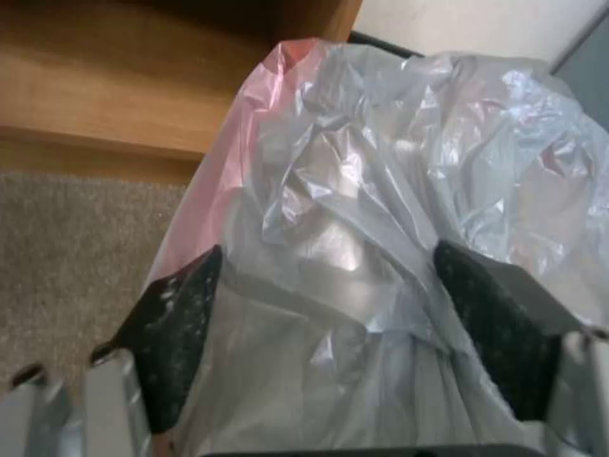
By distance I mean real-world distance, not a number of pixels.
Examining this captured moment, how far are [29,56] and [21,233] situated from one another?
14.4 centimetres

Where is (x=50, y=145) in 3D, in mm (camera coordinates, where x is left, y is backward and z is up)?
(275, -326, 70)

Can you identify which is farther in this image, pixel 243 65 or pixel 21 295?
pixel 243 65

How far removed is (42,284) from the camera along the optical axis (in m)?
0.31

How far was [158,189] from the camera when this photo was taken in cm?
39.6

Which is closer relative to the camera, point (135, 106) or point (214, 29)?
point (135, 106)

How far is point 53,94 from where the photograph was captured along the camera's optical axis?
0.32m

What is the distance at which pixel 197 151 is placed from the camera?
0.36 m

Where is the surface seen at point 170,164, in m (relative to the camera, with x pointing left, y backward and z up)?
(0.166, -0.379, 0.064)

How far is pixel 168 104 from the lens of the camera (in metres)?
0.37

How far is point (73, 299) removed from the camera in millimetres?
319

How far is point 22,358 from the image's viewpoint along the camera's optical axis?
0.943ft

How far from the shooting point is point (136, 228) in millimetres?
369

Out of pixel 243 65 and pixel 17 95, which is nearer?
pixel 17 95

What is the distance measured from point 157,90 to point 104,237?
0.15m

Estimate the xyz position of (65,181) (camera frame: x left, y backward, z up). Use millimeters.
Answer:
(281, -354, 45)

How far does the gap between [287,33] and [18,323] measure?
0.41 m

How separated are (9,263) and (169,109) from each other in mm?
201

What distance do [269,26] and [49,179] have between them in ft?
1.16

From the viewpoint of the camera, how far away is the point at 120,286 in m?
0.34

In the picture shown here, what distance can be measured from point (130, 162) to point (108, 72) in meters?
0.08
